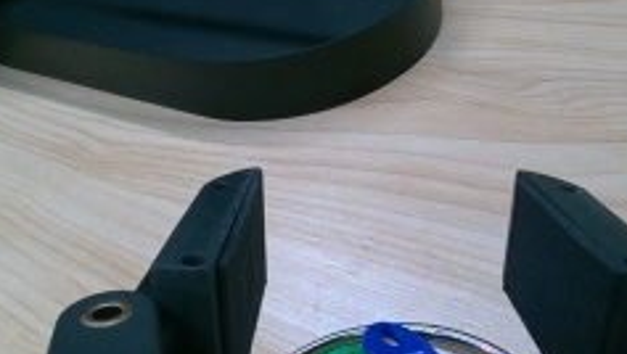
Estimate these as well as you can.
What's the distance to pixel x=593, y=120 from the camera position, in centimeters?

20.7 cm.

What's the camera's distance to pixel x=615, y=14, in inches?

10.0 in.

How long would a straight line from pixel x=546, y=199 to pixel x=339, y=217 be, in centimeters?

10.9 cm.

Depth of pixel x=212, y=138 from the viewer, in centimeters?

24.2 cm.

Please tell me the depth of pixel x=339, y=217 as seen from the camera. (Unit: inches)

7.7 in.

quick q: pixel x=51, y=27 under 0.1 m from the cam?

No.

